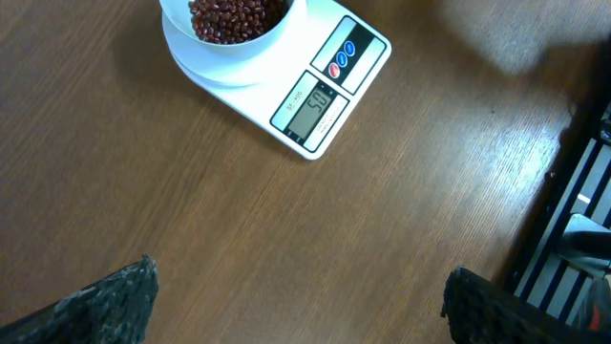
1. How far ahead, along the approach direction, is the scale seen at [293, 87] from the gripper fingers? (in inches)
That'd be 9.8 in.
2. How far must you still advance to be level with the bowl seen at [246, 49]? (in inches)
8.6 in along the approach axis.
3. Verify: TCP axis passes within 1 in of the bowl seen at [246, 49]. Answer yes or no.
no
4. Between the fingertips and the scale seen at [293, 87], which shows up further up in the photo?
The scale seen at [293, 87] is further up in the photo.
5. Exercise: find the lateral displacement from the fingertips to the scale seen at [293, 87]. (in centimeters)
That's 1.3 cm left.
